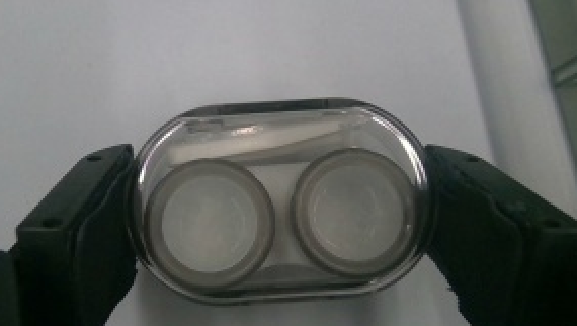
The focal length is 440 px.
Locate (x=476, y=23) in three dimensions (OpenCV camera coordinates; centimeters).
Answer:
(5.6, -4.2, 13.7)

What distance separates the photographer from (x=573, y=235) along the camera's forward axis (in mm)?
67

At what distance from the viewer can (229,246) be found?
7.4cm

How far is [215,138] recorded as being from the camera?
0.080 metres

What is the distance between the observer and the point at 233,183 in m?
0.076

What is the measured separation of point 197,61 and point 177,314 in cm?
6.9

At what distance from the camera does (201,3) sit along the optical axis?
12.8cm

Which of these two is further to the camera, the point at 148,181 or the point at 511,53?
the point at 511,53

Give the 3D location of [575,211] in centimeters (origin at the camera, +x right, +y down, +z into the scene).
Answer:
(7.6, 1.3, 12.7)

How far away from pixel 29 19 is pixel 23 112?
2.9cm

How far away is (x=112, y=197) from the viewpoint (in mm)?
74

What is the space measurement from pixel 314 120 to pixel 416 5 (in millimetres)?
75

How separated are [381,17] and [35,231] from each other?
4.40 inches

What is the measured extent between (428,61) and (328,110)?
0.208 feet

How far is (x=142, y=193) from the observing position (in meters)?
0.076

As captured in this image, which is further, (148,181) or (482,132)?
(482,132)

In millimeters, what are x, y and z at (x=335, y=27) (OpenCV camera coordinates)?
(13, -40, 131)

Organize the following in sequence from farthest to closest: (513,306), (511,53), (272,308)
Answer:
(511,53) → (272,308) → (513,306)

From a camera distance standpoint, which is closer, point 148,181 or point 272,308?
point 148,181

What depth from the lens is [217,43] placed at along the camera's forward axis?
0.126 meters

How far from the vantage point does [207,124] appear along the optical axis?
0.080m

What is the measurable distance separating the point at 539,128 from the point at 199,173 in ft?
0.340

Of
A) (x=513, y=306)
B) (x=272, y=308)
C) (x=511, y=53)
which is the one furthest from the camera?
(x=511, y=53)
